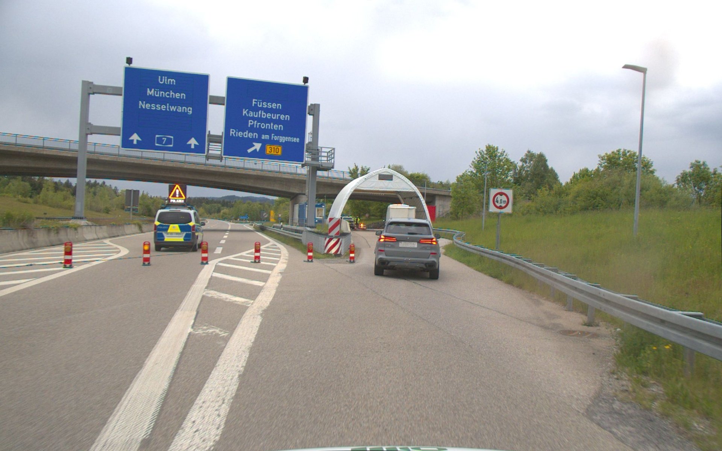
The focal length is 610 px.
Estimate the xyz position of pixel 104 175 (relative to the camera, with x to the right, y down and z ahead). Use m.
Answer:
(-32.00, -5.38, 74.02)

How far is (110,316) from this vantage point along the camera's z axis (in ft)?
31.1

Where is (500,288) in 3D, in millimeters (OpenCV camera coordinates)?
(3642, 1723, 16571)

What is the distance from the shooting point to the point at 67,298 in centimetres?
1132

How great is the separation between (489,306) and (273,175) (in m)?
68.5

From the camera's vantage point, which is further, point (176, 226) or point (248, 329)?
point (176, 226)

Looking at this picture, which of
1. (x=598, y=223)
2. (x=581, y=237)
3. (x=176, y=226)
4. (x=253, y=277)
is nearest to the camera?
(x=253, y=277)

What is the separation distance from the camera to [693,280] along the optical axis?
14731mm

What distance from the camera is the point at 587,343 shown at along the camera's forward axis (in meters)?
8.87

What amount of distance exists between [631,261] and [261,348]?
1419cm

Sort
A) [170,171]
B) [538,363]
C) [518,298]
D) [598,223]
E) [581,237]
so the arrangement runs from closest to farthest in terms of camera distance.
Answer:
[538,363] → [518,298] → [581,237] → [598,223] → [170,171]

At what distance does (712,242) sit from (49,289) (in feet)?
59.4

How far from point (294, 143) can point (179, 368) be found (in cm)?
3492

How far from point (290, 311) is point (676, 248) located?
13.9 m

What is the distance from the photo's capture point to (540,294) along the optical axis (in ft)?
50.4

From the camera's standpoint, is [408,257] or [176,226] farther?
[176,226]

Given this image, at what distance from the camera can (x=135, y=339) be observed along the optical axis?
7702 millimetres

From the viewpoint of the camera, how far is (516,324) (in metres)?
10.1

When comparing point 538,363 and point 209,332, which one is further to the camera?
point 209,332

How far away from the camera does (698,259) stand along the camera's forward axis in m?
16.2

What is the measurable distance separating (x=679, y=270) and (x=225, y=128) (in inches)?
1185

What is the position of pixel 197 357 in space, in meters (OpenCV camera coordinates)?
(-1.89, 1.45, 6.78)

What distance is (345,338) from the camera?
8017 millimetres
